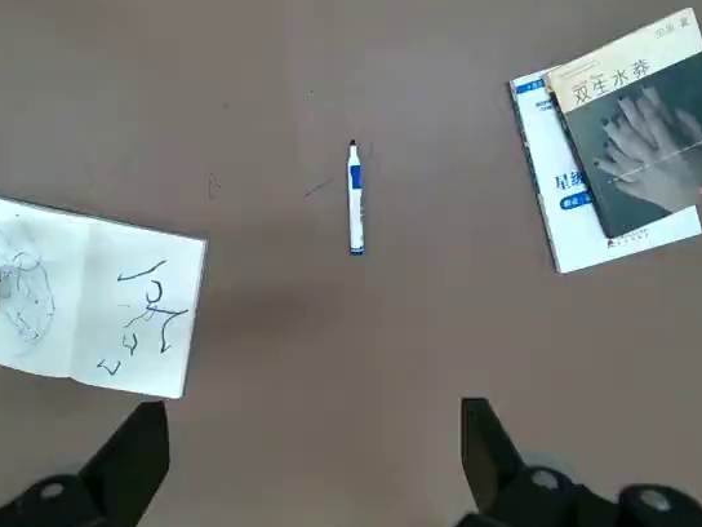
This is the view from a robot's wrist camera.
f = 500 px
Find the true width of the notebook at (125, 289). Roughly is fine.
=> 248mm
